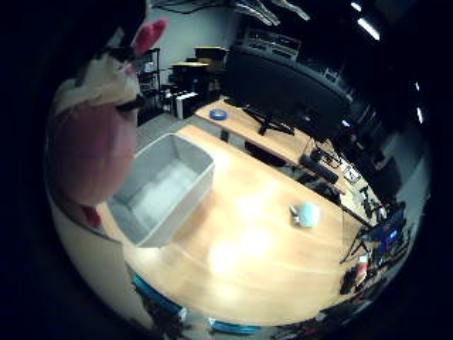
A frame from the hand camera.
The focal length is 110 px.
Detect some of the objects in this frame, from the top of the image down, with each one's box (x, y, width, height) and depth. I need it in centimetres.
large black monitor: [222, 45, 128, 97], 52.7 cm
blue tape roll: [210, 109, 16, 11], 67.5 cm
gray plastic bin: [108, 133, 106, 115], 42.3 cm
light blue ball: [299, 203, 21, 25], 35.0 cm

